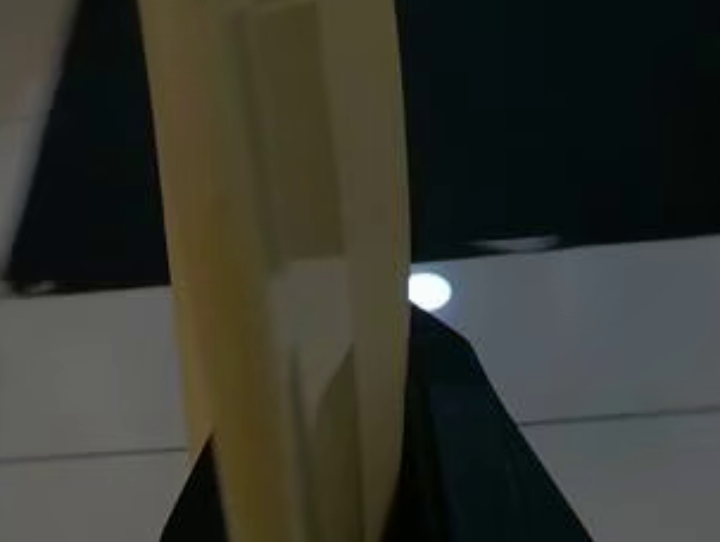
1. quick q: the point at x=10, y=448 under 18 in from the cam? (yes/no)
No.
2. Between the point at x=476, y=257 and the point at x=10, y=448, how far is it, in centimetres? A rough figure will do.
I get 49 cm.
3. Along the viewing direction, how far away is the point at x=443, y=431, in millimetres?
Somewhere near 76 mm.
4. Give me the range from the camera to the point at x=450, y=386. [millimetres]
Estimated at 81 mm.
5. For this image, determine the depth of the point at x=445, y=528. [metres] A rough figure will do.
I'd estimate 0.07 m.
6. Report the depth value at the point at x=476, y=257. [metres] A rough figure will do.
0.99 m from the camera.
